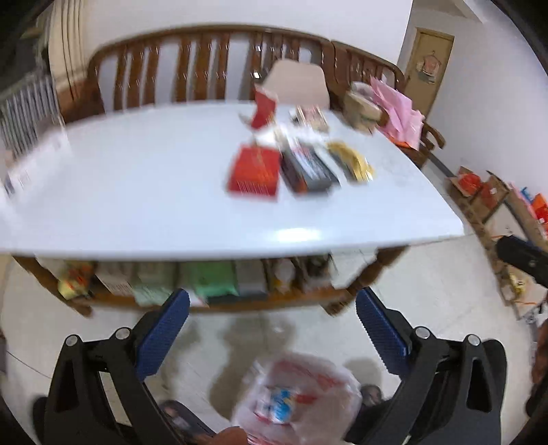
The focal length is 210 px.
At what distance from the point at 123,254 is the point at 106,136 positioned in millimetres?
344

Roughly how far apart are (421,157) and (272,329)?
1358mm

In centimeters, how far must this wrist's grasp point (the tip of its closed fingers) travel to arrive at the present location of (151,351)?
8.3

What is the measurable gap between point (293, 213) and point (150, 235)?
0.505 feet

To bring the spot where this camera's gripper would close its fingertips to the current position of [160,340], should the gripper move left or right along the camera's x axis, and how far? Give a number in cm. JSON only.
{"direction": "left", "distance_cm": 4.8}

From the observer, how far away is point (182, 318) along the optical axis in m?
0.097

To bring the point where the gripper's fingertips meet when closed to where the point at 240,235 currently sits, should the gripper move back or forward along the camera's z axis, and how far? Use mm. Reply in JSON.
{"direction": "forward", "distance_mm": 72}

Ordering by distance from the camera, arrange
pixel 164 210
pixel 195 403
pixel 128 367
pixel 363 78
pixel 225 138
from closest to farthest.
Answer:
pixel 128 367 → pixel 164 210 → pixel 225 138 → pixel 195 403 → pixel 363 78

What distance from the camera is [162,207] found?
0.688 feet

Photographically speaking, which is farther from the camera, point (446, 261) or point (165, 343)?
point (446, 261)

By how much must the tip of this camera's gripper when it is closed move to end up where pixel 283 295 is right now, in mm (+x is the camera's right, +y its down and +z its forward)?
(29, 132, 392)

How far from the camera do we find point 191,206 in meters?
0.216

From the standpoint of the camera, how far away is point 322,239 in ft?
0.702

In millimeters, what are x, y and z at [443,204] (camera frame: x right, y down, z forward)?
(340, -51, 312)

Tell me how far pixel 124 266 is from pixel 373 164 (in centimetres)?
57.4

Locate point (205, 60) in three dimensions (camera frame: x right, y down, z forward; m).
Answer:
(-0.411, -1.047, 0.933)

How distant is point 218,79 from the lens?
1.010 meters

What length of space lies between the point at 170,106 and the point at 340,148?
0.448 meters

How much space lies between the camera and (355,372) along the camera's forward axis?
0.540m

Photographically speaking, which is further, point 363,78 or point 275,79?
point 363,78

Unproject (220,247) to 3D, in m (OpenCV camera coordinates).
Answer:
(-0.048, 0.016, 0.192)

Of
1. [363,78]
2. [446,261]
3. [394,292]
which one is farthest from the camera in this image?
[363,78]

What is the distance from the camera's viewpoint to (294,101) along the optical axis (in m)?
1.019

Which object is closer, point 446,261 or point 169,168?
point 169,168

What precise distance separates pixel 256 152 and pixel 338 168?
135mm

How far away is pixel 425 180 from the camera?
0.360 m

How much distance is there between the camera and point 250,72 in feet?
3.443
